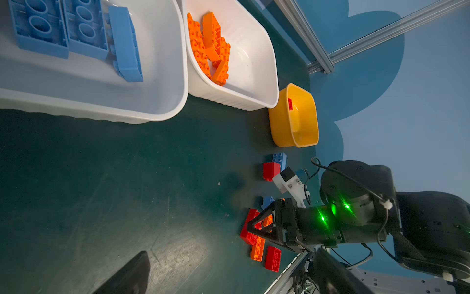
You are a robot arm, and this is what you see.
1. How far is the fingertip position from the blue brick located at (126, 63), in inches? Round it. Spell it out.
eight inches
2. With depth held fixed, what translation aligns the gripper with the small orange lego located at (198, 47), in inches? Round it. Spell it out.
left: two inches / up: five inches
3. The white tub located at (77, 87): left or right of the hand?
left
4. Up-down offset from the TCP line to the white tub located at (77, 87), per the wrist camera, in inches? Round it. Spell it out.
up: three inches
